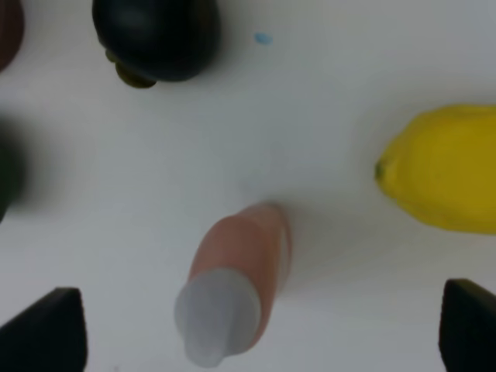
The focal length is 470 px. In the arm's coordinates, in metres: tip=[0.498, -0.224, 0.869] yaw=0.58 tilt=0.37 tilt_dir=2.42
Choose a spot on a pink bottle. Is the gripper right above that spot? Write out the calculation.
Pink bottle: at (232, 287)
Where the gripper would land: (277, 258)
Gap right in the picture ≈ -0.014 m
Gap up in the picture ≈ -0.004 m
Picture right, in the arm's axes = (cos(yaw), sin(yaw)) = (cos(0.58), sin(0.58)) = (0.836, 0.548)
Picture up, in the arm's axes = (-sin(yaw), cos(yaw)) = (-0.548, 0.836)
Move = gap right × picture right + gap up × picture up = -0.014 × (0.836, 0.548) + (-0.004) × (-0.548, 0.836) = (-0.010, -0.011) m
Goal = tip + move = (0.498, -0.224) + (-0.010, -0.011) = (0.488, -0.235) m
Length of the move = √((-0.010)² + (-0.011)²) = 0.015 m
Lined up (within 0.02 m)? 0.015 < 0.02, so yes
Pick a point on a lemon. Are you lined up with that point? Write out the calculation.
Lemon: at (446, 166)
Where the gripper would land: (277, 258)
Gap right in the picture ≈ 0.073 m
Gap up in the picture ≈ 0.038 m
Picture right, in the arm's axes = (cos(yaw), sin(yaw)) = (cos(0.58), sin(0.58)) = (0.836, 0.548)
Picture up, in the arm's axes = (-sin(yaw), cos(yaw)) = (-0.548, 0.836)
Move = gap right × picture right + gap up × picture up = 0.073 × (0.836, 0.548) + 0.038 × (-0.548, 0.836) = (0.040, 0.072) m
Goal = tip + move = (0.498, -0.224) + (0.040, 0.072) = (0.538, -0.152) m
Length of the move = √(0.040² + 0.072²) = 0.082 m
Lined up (within 0.02 m)? 0.082 ≥ 0.02, so no
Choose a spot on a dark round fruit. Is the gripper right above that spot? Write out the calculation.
Dark round fruit: at (155, 39)
Where the gripper would land: (277, 258)
Gap right in the picture ≈ -0.055 m
Gap up in the picture ≈ 0.096 m
Picture right, in the arm's axes = (cos(yaw), sin(yaw)) = (cos(0.58), sin(0.58)) = (0.836, 0.548)
Picture up, in the arm's axes = (-sin(yaw), cos(yaw)) = (-0.548, 0.836)
Move = gap right × picture right + gap up × picture up = -0.055 × (0.836, 0.548) + 0.096 × (-0.548, 0.836) = (-0.099, 0.050) m
Goal = tip + move = (0.498, -0.224) + (-0.099, 0.050) = (0.399, -0.174) m
Length of the move = √((-0.099)² + 0.050²) = 0.111 m
Lined up (within 0.02 m)? 0.111 ≥ 0.02, so no
